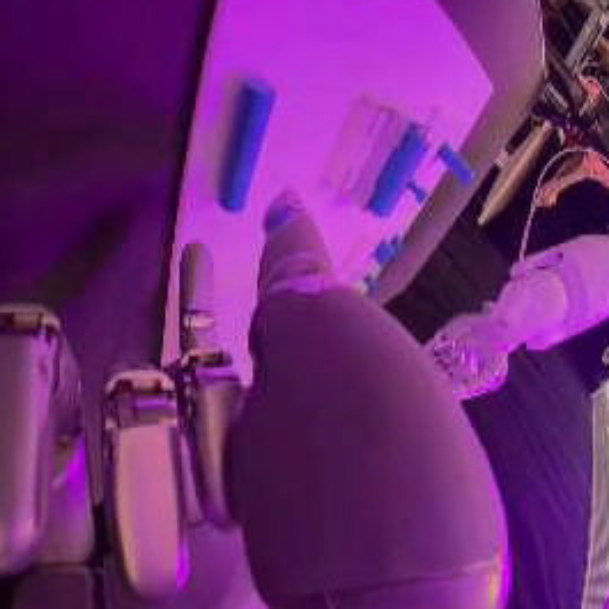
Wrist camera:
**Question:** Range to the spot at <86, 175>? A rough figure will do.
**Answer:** 93 mm.

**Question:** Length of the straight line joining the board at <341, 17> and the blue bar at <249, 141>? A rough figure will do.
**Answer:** 71 mm.

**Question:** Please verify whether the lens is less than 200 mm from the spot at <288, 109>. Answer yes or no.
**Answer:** Yes.

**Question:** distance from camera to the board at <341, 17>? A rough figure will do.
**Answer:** 127 mm.

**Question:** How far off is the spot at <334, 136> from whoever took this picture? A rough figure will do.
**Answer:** 184 mm.

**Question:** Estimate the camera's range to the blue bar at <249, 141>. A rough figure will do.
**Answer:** 119 mm.

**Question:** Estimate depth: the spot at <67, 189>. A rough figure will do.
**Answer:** 90 mm.

